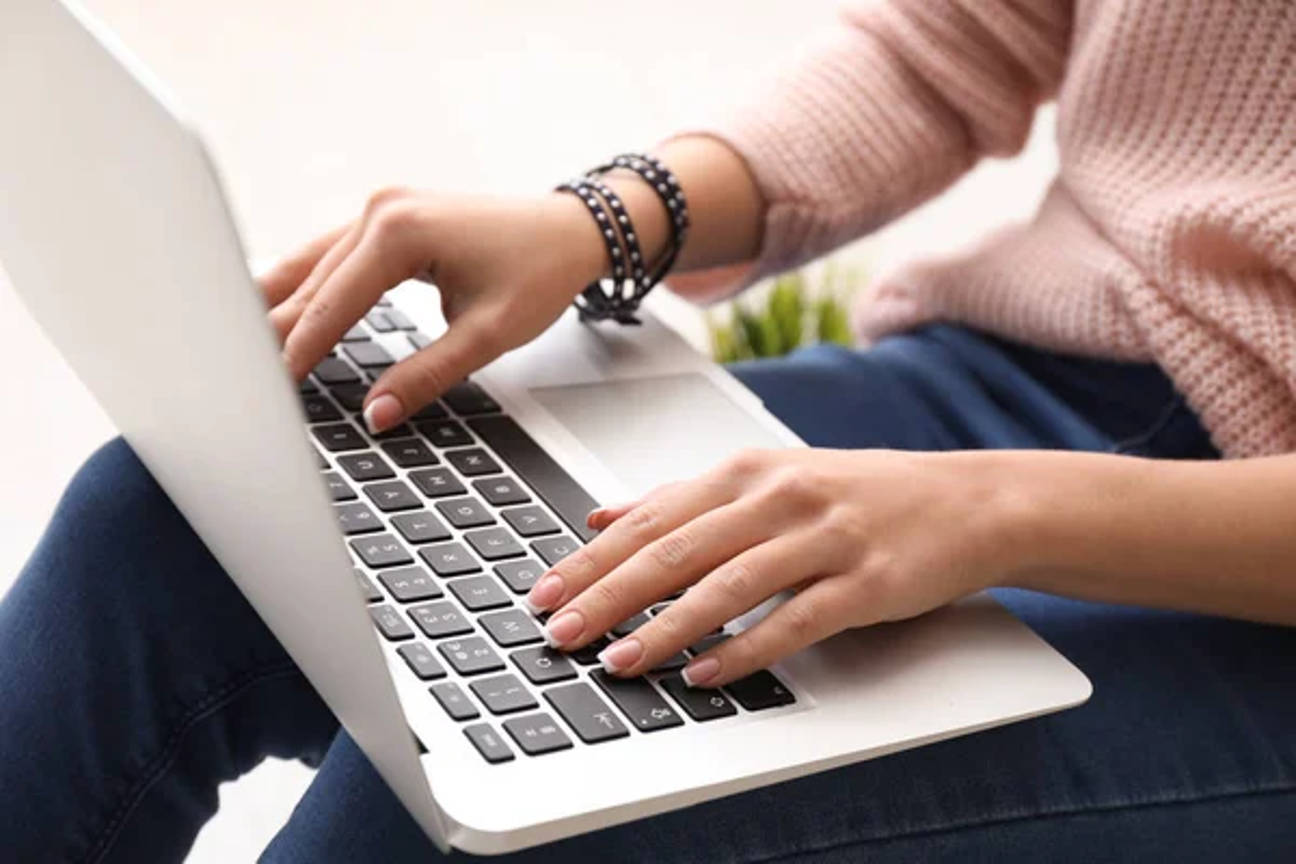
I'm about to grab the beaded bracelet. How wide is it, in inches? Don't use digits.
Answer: three inches
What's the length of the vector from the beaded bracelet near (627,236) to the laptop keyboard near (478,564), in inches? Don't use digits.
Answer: nine inches
